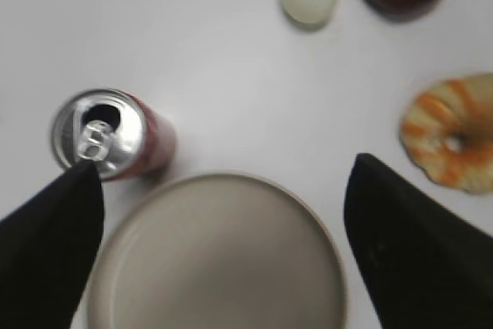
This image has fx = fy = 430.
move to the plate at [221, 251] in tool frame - Left: 0 centimetres, down: 19 centimetres, forward: 18 centimetres
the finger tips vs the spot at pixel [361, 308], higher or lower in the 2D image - Higher
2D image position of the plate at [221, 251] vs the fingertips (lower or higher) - Lower
